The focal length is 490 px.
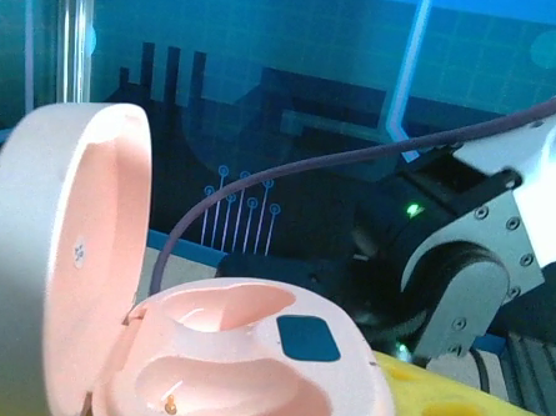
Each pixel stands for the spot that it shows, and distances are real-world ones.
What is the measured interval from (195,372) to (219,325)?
23 mm

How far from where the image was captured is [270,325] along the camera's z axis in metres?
0.08

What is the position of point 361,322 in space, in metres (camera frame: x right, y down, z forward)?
(0.038, 0.053, 0.228)

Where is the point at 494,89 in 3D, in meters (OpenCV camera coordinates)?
(0.266, -0.147, 0.621)

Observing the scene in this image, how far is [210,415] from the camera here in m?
0.06

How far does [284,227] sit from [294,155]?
116 mm

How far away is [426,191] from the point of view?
0.793 ft

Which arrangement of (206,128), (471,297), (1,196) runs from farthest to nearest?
(206,128) > (471,297) > (1,196)

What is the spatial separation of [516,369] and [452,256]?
0.51 meters

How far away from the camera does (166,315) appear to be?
8.5 cm

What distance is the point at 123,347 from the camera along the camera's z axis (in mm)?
70

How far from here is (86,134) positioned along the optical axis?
5.6cm

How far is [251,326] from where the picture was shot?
3.00 inches

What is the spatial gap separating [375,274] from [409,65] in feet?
1.47

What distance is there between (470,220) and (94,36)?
69.7 centimetres

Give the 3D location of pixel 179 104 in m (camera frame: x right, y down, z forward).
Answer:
(-0.152, -0.160, 0.737)

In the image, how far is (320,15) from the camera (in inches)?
25.41

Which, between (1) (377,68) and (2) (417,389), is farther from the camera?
(1) (377,68)

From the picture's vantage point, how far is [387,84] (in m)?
0.65

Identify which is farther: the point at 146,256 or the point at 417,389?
the point at 146,256

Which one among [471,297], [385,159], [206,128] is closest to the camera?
[471,297]

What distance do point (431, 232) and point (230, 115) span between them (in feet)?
1.79

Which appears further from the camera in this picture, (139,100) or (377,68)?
(139,100)
